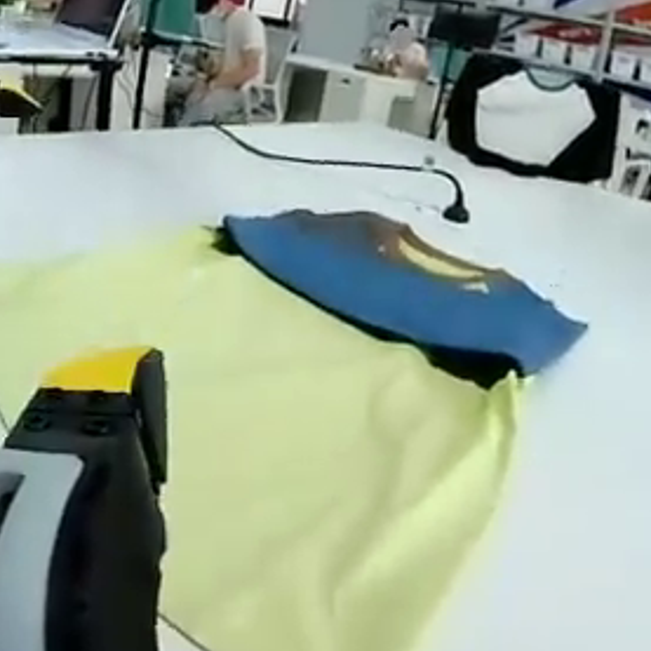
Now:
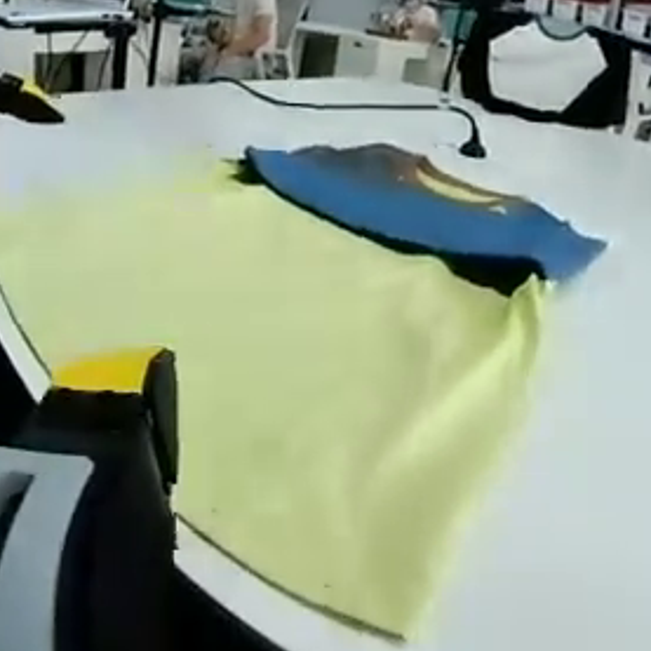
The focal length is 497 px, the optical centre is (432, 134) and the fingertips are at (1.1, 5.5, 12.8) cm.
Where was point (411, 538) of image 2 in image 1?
[382, 647]
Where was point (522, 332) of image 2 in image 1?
[499, 431]
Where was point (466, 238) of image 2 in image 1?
[445, 326]
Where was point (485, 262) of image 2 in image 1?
[463, 355]
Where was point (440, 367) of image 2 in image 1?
[414, 468]
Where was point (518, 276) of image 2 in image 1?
[496, 371]
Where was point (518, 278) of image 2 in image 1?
[496, 373]
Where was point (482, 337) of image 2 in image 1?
[458, 435]
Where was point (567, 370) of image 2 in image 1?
[543, 471]
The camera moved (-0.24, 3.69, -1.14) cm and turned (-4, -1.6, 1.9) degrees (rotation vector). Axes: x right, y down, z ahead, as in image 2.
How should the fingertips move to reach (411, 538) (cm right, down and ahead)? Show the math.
Same point in image 1: (382, 647)
Lens distortion: too large to triangulate
Depth by eye ≈ 12.9 cm
Right of the camera ≈ -0.7 cm
Down from the camera ≈ 14.0 cm
From the fingertips = (right, down, depth) - fingertips = (-0.7, 14.0, 12.9) - (1.1, 5.5, 12.8) = (-1.8, 8.5, 0.1) cm
If I closed now, would that point be between the fingertips? no
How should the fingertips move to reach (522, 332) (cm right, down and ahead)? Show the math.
Same point in image 1: (499, 431)
Lens distortion: too large to triangulate
Depth by eye ≈ 26.0 cm
Right of the camera ≈ 5.1 cm
Down from the camera ≈ 11.2 cm
From the fingertips = (right, down, depth) - fingertips = (5.1, 11.2, 26.0) - (1.1, 5.5, 12.8) = (4.0, 5.7, 13.2) cm
If I closed now, would that point be between the fingertips? no
